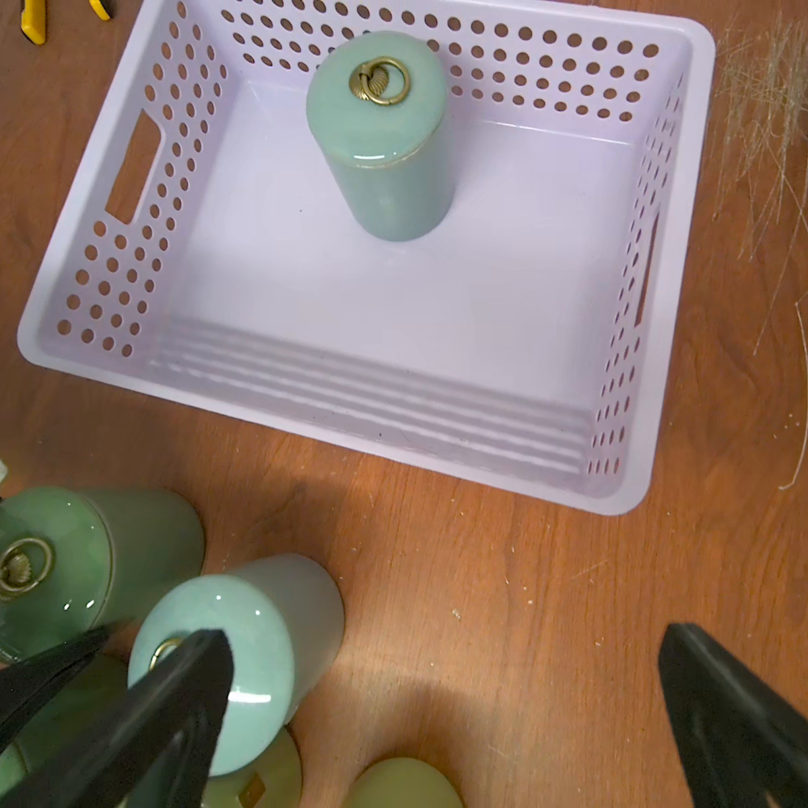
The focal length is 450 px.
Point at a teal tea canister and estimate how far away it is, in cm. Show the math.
Pixel: (378, 91)
Endpoints: (317, 141), (448, 132)
Size in the image = √((448 − 317)² + (141 − 132)²) = 131 px
Physical size ≈ 7.1 cm
Distance from the camera = focal length × physical size / size in the image = 450 × 7.1 / 131 = 24.4 cm
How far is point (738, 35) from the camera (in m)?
0.331
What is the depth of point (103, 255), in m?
0.275
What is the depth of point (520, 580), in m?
0.281
